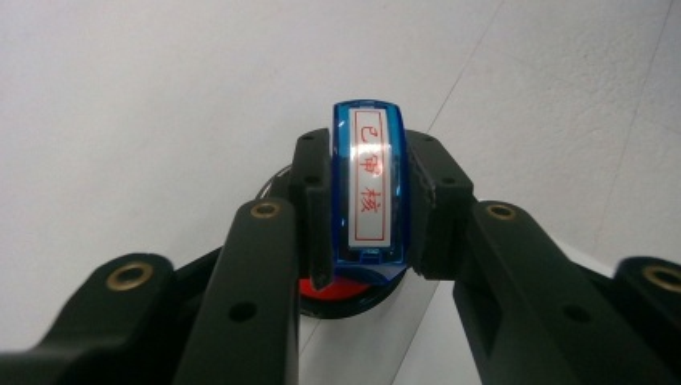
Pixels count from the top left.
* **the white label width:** 0.5 in
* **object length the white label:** 1.6 in
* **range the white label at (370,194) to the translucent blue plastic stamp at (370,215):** 0.2 in
